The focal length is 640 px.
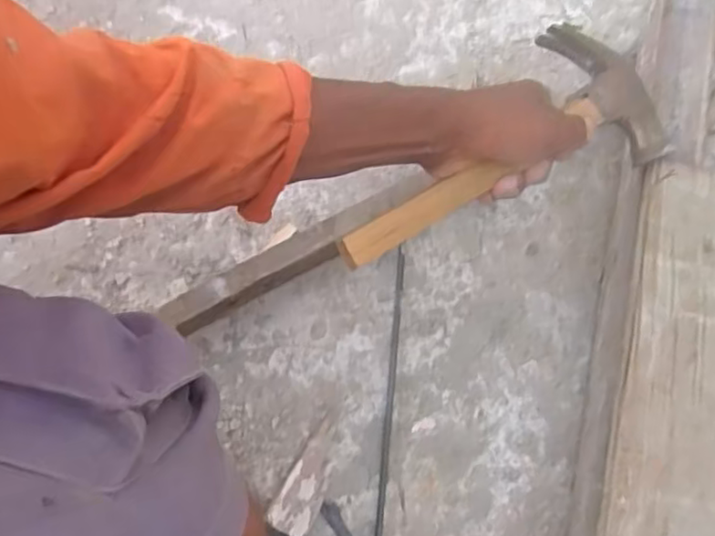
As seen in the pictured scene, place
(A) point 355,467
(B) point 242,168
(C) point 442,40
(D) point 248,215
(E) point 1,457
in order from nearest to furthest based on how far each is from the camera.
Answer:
(E) point 1,457
(B) point 242,168
(D) point 248,215
(A) point 355,467
(C) point 442,40

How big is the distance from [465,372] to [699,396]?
192 millimetres

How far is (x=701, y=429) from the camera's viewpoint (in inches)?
17.07

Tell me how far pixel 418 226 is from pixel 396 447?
218 mm

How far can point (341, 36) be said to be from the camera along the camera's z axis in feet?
2.165

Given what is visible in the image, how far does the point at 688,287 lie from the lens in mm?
456

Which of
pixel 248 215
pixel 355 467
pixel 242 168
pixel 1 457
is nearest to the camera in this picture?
pixel 1 457

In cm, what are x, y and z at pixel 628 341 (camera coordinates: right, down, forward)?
(19.7, 5.3, 45.2)

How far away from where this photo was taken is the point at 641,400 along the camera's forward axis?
1.426 feet

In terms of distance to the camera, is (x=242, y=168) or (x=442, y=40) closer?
(x=242, y=168)

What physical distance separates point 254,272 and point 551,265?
0.270 m

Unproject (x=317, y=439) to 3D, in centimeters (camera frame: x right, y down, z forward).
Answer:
(-3.4, 14.8, 55.5)

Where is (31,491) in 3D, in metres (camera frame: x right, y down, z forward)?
(-0.082, 0.056, 0.167)

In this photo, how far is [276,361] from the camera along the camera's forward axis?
1.901ft

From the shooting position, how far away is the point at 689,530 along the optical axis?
1.377 ft

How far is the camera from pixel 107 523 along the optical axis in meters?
0.169

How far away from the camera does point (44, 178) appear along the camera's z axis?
27.3 centimetres

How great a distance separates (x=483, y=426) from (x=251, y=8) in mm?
487

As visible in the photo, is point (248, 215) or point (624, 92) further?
point (624, 92)

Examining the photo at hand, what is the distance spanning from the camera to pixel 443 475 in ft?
1.772

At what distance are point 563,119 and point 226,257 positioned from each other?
1.098ft

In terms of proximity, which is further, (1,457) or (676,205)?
(676,205)

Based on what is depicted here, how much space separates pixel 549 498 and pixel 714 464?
0.466 ft
